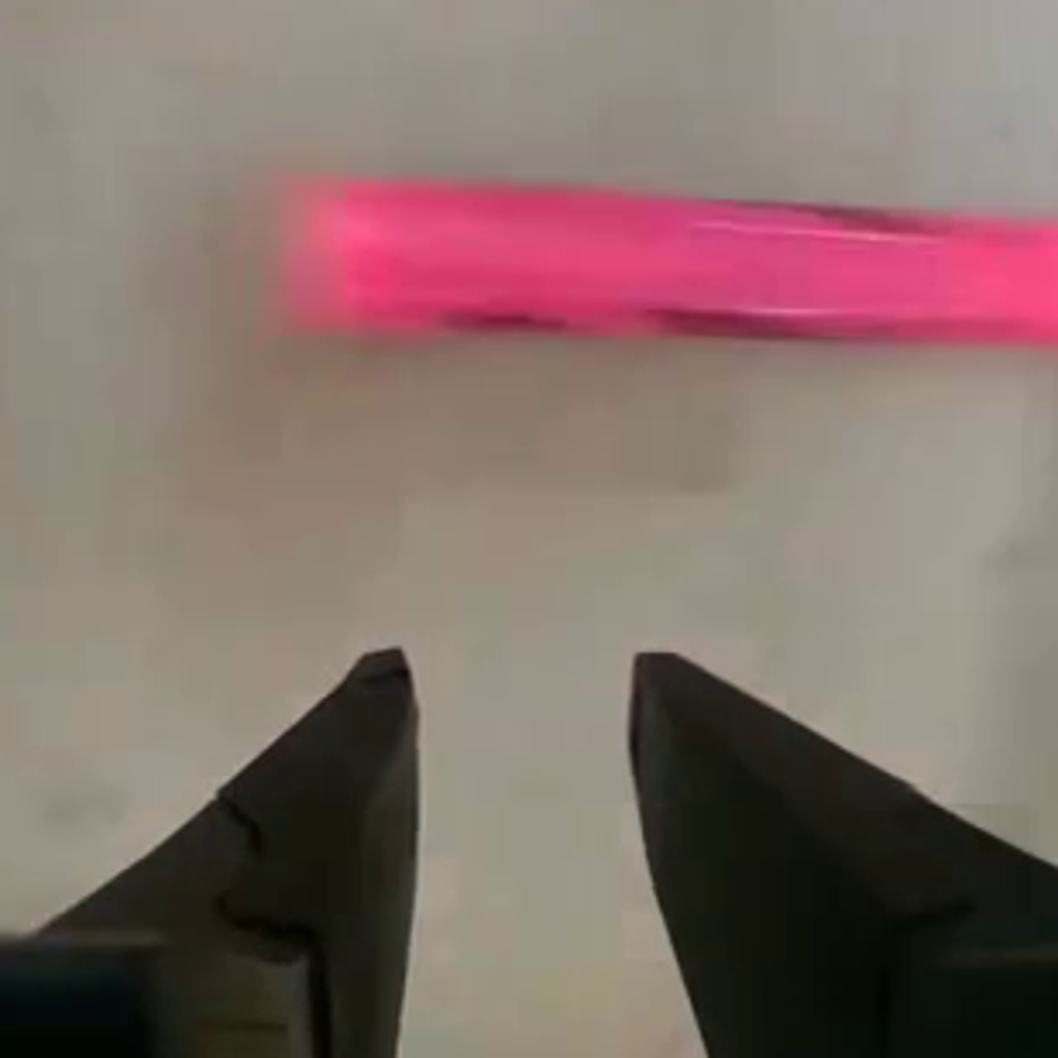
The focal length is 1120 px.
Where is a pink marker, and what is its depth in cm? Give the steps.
Pixel: (747, 262)
Opposite edges: (756, 336), (760, 205)
Size in the image = √((760 − 756)² + (336 − 205)²) = 131 px
Real size ≈ 1.7 cm
Distance from the camera = focal length × real size ÷ size in the image = 1120 × 1.7 ÷ 131 = 14.5 cm
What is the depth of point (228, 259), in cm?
13.9
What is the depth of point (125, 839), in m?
0.151
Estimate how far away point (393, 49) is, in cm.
13.7
